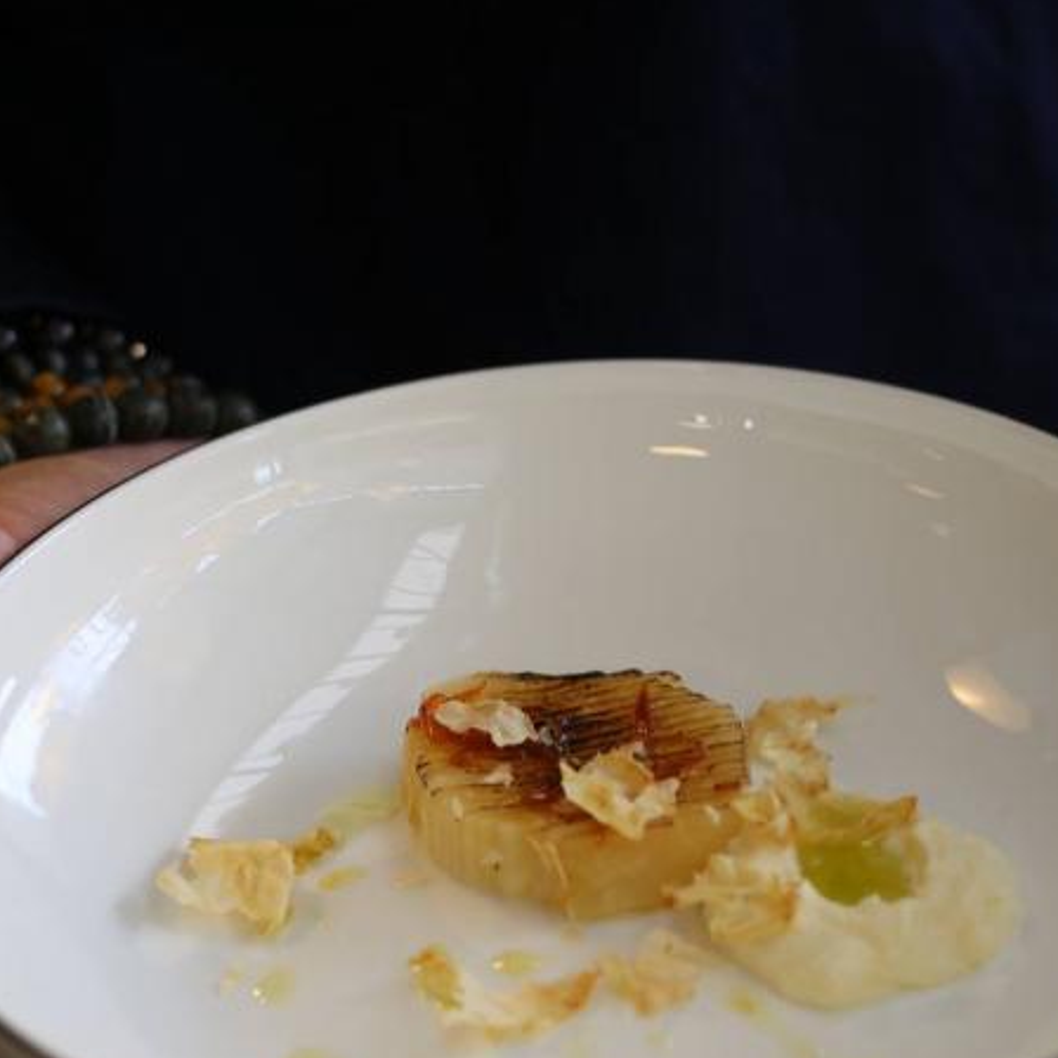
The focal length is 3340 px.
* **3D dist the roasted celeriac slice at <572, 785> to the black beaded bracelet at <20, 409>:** 142 mm.
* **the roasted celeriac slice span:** 52 mm.
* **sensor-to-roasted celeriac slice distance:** 498 mm.
